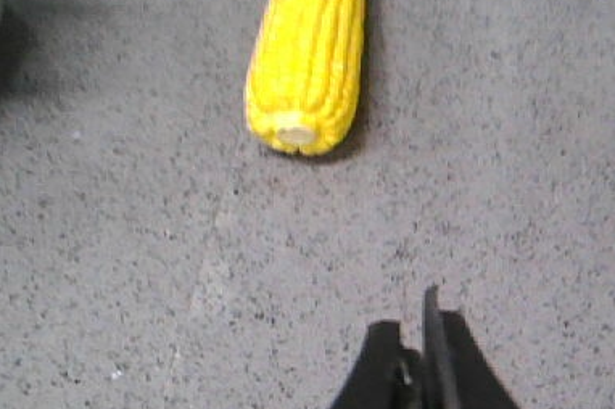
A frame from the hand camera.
The fingertips would draw even with the corn after a forward move of 24.5 centimeters.
The left/right displacement of the corn relative to the tool tip is 4.8 centimeters left.
